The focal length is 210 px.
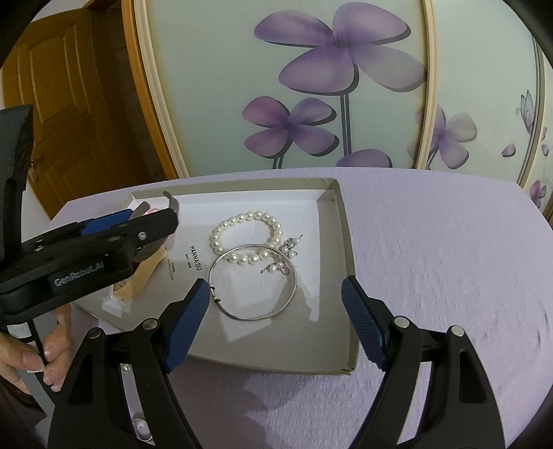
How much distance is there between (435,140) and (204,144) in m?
0.78

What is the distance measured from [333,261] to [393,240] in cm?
6.9

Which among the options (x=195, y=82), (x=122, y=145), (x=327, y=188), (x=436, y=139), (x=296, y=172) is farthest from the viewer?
(x=122, y=145)

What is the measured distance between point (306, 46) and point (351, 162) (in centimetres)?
37.8

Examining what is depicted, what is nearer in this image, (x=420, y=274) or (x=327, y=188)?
(x=420, y=274)

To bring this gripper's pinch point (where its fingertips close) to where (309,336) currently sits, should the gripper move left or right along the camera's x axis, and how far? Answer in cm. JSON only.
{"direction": "right", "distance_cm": 2.2}

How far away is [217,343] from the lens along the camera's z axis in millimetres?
134

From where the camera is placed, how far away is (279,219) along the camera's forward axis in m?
0.22

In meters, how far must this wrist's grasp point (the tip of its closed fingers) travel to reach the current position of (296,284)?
0.04

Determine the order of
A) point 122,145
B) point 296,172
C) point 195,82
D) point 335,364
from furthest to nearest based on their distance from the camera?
point 122,145
point 195,82
point 296,172
point 335,364

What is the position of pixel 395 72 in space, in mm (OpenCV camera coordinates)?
(328, -416, 403)

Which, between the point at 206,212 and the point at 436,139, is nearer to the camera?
the point at 206,212

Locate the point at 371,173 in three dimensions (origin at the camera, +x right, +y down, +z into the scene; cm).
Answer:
(13.5, -7.1, 27.5)

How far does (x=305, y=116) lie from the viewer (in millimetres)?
542

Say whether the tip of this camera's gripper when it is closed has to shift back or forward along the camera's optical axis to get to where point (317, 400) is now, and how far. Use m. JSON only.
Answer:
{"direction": "back", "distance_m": 0.031}

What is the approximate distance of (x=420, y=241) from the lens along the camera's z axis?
0.18m

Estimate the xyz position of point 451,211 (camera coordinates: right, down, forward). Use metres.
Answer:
(0.219, -0.016, 0.200)

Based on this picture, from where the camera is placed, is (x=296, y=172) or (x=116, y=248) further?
(x=296, y=172)

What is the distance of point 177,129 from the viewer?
1.933ft

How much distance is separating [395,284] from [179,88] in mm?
684

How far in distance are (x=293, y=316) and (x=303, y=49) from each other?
0.58 metres

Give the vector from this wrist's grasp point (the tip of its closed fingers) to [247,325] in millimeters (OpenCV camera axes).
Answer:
(-22, 38, 15)

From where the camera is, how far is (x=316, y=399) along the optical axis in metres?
0.10

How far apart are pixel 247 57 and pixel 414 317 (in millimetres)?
622

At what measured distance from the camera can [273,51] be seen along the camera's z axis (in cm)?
41.7

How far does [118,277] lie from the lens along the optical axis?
0.08 meters

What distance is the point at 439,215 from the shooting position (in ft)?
0.65
